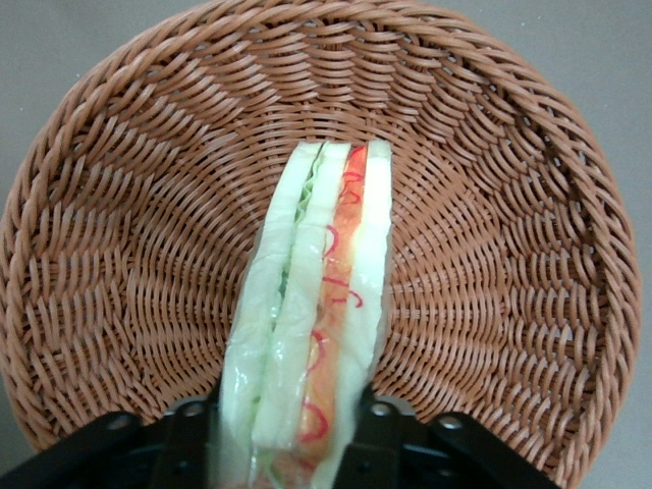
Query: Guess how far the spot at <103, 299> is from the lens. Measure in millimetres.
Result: Roughly 215 mm from the viewpoint.
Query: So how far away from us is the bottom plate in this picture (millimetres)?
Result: I'd need a view that shows the bottom plate, and this one doesn't.
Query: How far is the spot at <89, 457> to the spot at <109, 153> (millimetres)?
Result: roughly 141 mm
